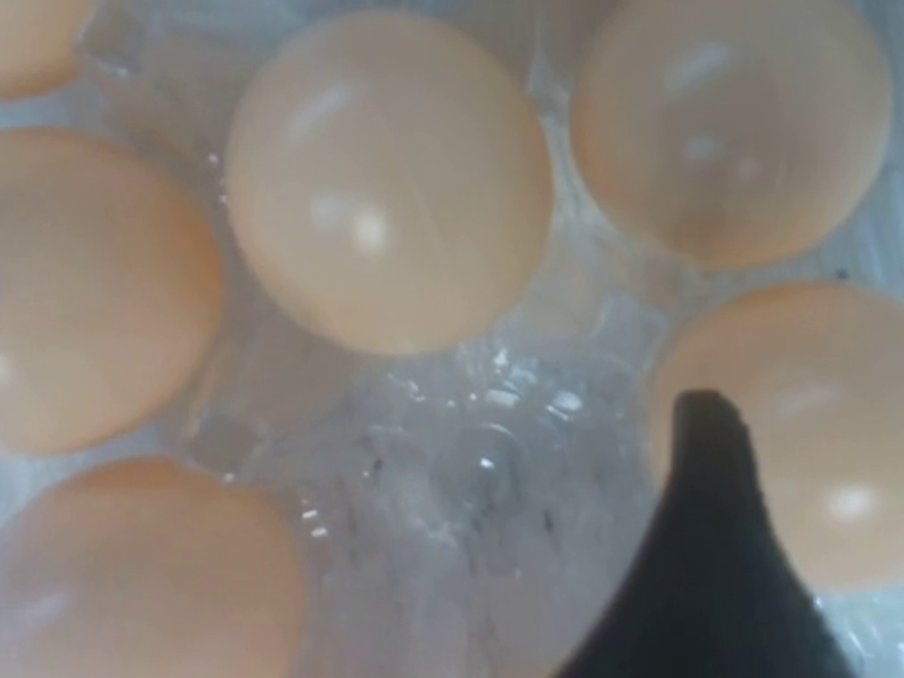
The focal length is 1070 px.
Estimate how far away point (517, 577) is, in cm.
18.2
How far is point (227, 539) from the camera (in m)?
0.148
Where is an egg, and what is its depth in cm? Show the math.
Location: (113, 289)
Endpoints: (112, 147), (112, 436)
Size in pixels = 436 − 147 = 289 px
True size ≈ 3.9 cm
Depth = focal length × true size ÷ size in pixels = 1070 × 3.9 ÷ 289 = 14.4 cm
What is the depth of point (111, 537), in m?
0.142
